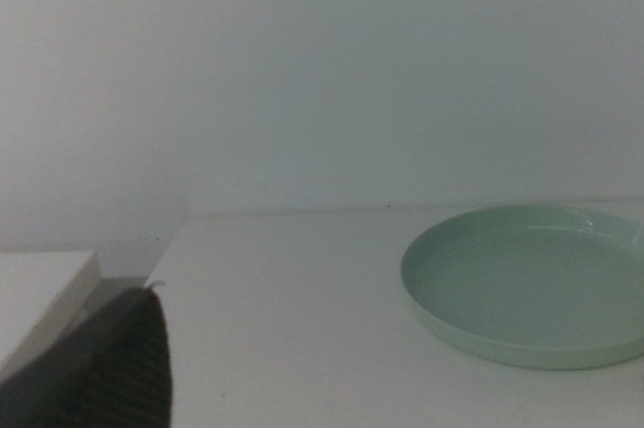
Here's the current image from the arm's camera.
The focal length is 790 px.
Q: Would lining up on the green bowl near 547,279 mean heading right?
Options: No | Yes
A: Yes
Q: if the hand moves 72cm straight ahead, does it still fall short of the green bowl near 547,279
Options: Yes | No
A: No
